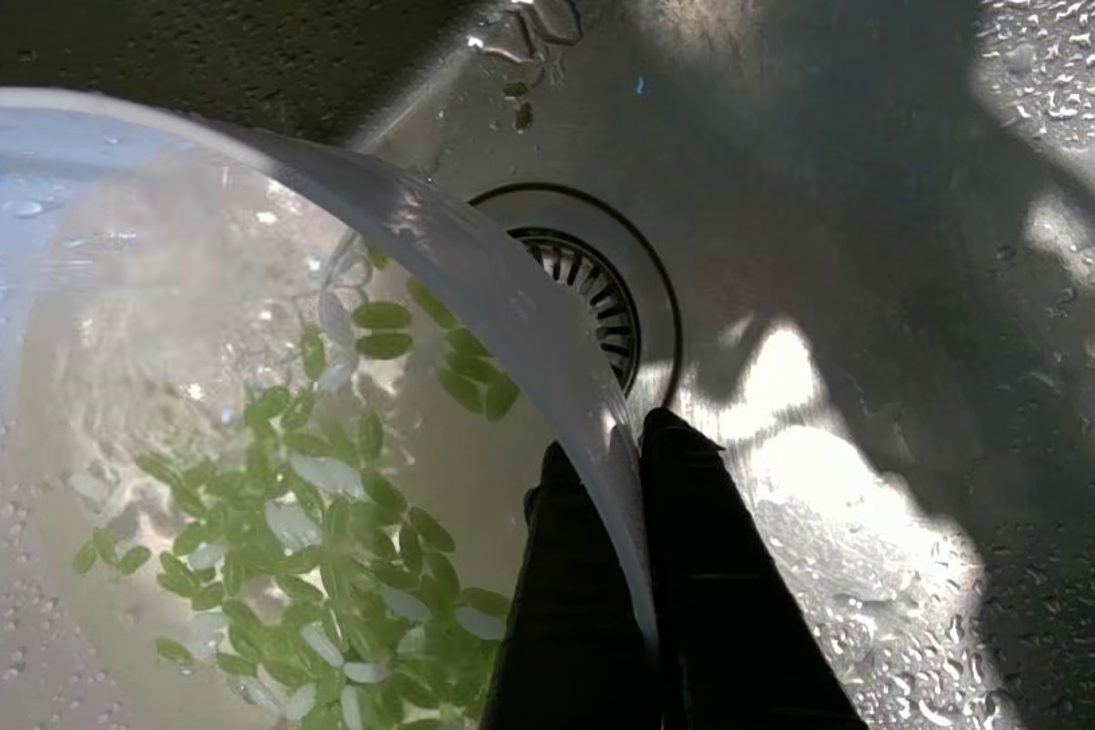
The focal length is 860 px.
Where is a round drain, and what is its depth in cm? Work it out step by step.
Pixel: (568, 227)
Edge pixels: (531, 184), (676, 376)
Size in the image = sqrt((676 - 531)^2 + (376 - 184)^2) = 241 px
Actual size: about 8.4 cm
Depth = focal length * actual size / size in the image = 860 * 8.4 / 241 = 30.0 cm
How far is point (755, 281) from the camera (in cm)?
28.6
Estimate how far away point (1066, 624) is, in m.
0.289
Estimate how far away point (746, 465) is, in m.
0.310
